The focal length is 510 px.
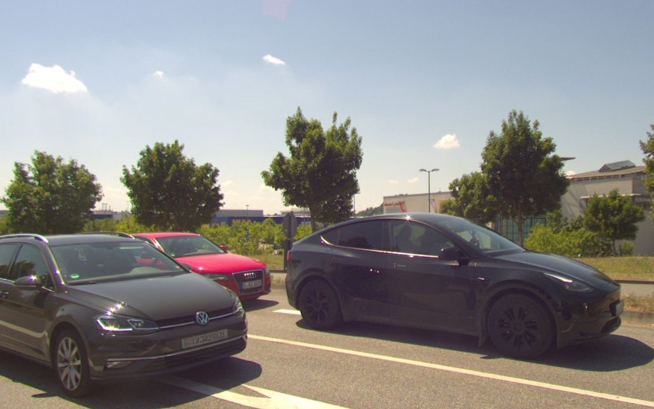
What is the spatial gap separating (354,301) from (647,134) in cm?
2374

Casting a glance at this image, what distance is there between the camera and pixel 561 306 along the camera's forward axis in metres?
5.25

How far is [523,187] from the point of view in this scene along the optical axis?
2818 cm

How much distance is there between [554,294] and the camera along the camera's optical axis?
17.3 ft

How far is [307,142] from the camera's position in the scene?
27.9 metres

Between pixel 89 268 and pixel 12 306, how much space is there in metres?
2.09

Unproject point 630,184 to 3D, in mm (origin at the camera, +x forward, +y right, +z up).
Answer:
(74264, 45249, 2832)

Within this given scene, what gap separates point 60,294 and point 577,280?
5154 mm

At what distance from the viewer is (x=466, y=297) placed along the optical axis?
5.90 meters

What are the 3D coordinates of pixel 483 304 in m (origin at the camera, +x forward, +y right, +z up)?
(5.66, 1.77, -1.09)

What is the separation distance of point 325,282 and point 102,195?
131 feet

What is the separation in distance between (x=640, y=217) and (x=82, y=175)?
145 feet

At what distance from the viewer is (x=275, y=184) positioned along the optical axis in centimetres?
2862

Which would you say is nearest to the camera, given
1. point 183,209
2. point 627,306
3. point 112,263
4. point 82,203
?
point 627,306

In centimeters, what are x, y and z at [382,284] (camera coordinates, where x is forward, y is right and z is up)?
(656, 72, -100)

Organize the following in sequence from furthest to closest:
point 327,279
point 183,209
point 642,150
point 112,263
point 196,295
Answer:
point 183,209
point 642,150
point 327,279
point 112,263
point 196,295

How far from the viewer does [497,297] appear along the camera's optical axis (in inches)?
225

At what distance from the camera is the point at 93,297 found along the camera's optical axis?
4669 mm

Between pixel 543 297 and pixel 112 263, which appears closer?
pixel 543 297

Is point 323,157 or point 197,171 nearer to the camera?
point 323,157

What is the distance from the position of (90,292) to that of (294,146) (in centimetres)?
2475

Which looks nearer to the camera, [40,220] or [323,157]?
[323,157]

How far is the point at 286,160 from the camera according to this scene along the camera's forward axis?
30.6 meters
